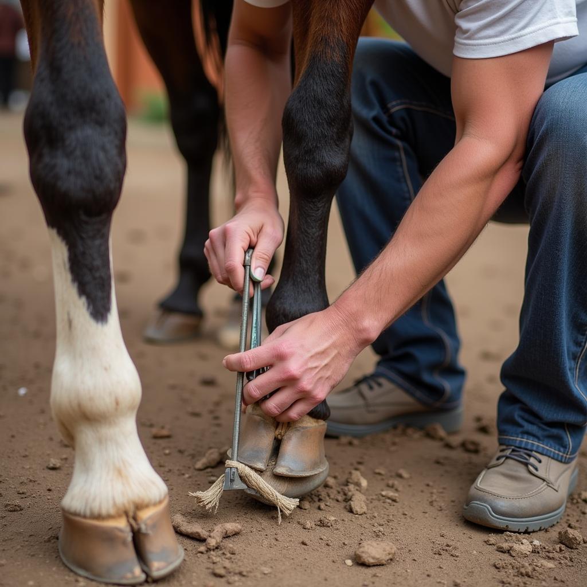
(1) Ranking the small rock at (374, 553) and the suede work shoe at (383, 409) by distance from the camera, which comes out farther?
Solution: suede work shoe
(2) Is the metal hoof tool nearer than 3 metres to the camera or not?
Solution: Yes.
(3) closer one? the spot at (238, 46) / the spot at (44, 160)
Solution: spot at (44, 160)
